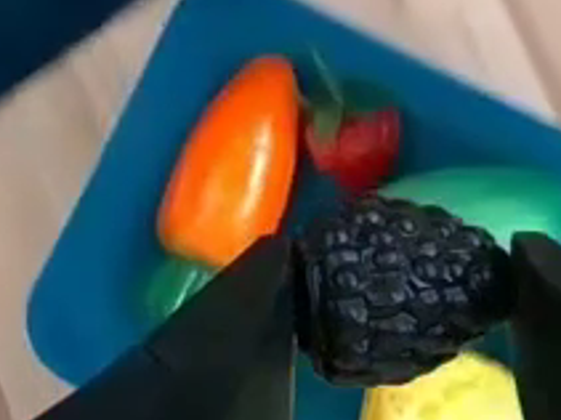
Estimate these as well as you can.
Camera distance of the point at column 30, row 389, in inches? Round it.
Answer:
13 inches
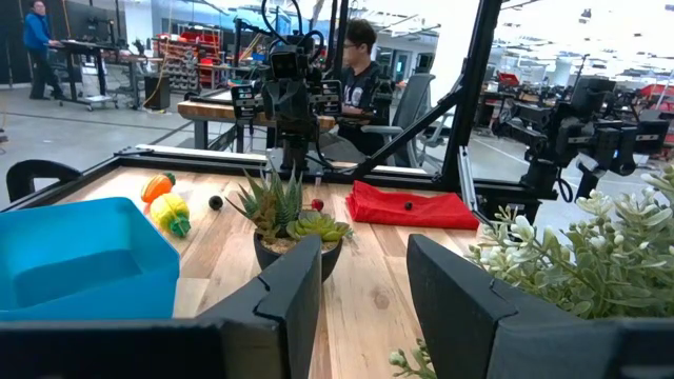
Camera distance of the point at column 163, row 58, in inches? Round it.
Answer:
170 inches
